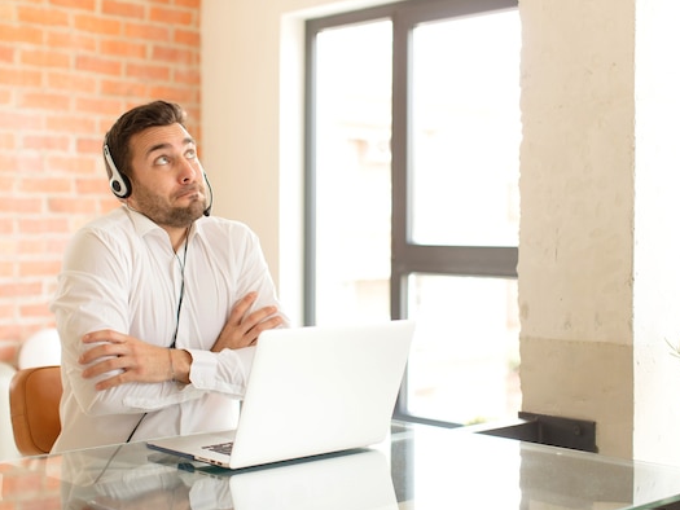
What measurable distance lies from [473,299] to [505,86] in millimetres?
912

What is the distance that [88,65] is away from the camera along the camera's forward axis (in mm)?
4469

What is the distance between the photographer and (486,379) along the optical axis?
4.85 m

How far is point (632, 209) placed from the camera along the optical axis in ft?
8.66

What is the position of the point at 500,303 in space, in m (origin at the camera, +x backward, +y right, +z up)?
(-4.51, 0.69, -0.21)

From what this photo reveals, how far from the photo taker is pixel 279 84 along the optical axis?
14.8 ft

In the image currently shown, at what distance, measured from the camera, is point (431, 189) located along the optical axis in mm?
4407

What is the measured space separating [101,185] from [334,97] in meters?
1.09

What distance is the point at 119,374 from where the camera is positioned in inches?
94.5

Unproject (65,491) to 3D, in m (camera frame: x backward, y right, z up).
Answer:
(-1.56, -0.40, -0.35)

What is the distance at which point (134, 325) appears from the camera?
8.66 ft

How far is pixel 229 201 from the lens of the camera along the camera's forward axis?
4.75 m

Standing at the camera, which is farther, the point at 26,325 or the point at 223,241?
the point at 26,325

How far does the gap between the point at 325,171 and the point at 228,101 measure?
1.81 ft

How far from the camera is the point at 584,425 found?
9.01 ft

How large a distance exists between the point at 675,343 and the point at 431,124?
6.14ft

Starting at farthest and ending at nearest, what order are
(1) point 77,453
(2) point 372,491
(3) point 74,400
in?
(3) point 74,400 > (1) point 77,453 > (2) point 372,491

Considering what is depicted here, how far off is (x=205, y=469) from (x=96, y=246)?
39.3 inches

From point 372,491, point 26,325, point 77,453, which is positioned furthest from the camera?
point 26,325

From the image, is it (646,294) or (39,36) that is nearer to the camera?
(646,294)

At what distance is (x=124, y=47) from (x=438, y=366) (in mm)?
1965

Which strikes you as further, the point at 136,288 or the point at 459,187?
the point at 459,187

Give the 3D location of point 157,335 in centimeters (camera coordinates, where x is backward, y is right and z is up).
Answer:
(-266, -46, -20)
